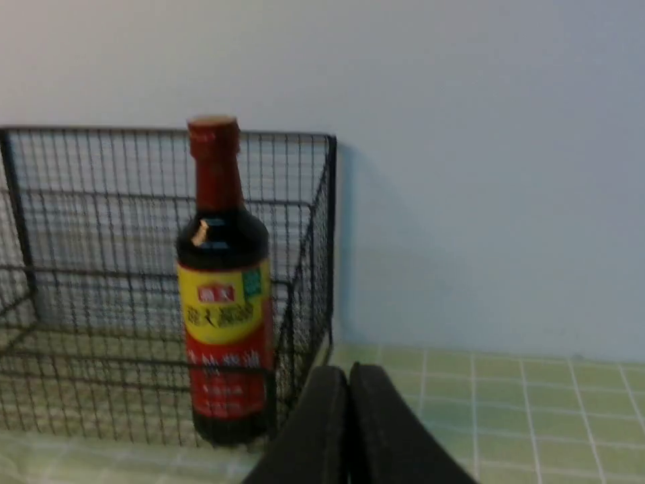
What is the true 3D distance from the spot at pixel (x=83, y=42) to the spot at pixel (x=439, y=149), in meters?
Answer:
0.356 m.
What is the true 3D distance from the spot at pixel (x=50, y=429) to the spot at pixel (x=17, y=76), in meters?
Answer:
0.348 m.
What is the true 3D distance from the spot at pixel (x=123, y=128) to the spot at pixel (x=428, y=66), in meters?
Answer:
0.308 m.
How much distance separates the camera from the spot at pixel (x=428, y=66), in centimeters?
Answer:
54.6 cm.
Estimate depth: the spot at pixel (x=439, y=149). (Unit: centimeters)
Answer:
57.4 cm.
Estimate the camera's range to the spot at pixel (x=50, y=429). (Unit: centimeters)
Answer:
55.6 cm.
